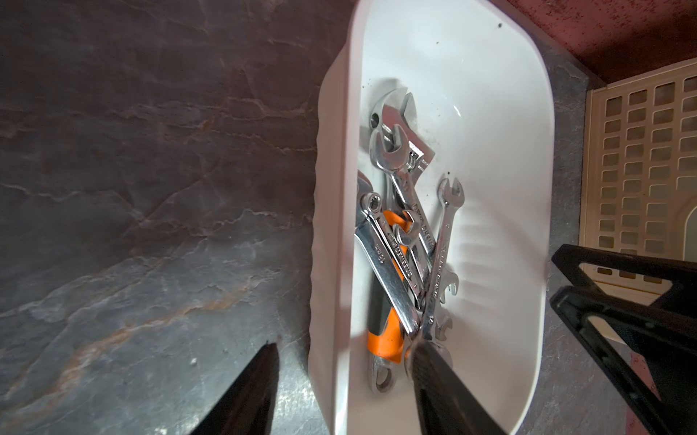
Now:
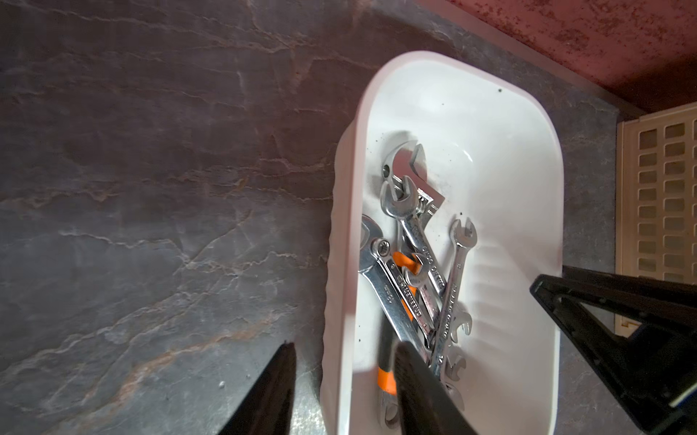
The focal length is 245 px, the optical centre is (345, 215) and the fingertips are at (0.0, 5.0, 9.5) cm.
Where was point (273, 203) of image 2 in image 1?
[246, 152]
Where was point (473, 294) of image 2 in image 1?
[460, 255]
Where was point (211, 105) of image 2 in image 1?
[160, 22]
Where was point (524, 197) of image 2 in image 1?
[514, 152]
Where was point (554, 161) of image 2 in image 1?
[546, 114]
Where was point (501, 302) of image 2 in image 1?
[487, 261]
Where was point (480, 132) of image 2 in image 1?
[471, 82]
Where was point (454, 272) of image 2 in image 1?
[443, 232]
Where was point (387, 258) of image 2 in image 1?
[378, 215]
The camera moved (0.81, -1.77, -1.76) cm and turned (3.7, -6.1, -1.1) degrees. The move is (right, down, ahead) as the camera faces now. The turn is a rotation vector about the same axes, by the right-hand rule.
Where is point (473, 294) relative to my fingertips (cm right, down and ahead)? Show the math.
Same point in image 1: (460, 255)
Lens distortion: small
Without the rotation = (460, 255) rotated by (-3.7, 6.1, 1.1) degrees = (494, 277)
Shift in x = 494 - 473 = 21 px
Pixels from centre = 494 - 345 = 149 px
Depth = (focal length · move right - pixels from centre · move ahead) / shift = (245 · 0.81 - 149 · (-1.76)) / 21 = (198.45 - (-262.24)) / 21 = 460.69 / 21 = 21.9 cm
Right of the camera ≈ 11.5 cm
Down from the camera ≈ 6.6 cm
Offset = (right, down, depth) - fingertips = (11.5, 6.6, 21.9) - (0.0, 5.0, 9.5) = (11.5, 1.6, 12.4) cm
Would the fingertips close on that exact spot? no
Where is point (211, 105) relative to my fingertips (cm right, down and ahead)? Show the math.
Same point in image 1: (160, 22)
Lens distortion: small
Without the rotation = (160, 22) rotated by (-3.7, 6.1, 1.1) degrees = (208, 55)
Shift in y = 55 - 105 = -50 px
Pixels from centre = 55 - 215 = -160 px
Depth = (focal length · move down - pixels from centre · move ahead) / shift = (245 · (-1.77) - (-160) · (-1.76)) / (-50) = (-433.65 - 281.6) / (-50) = -715.25 / (-50) = 14.3 cm
Right of the camera ≈ -7.9 cm
Down from the camera ≈ -6.1 cm
Offset = (right, down, depth) - fingertips = (-7.9, -6.1, 14.3) - (0.0, 5.0, 9.5) = (-7.9, -11.1, 4.8) cm
Would the fingertips close on that exact spot? no
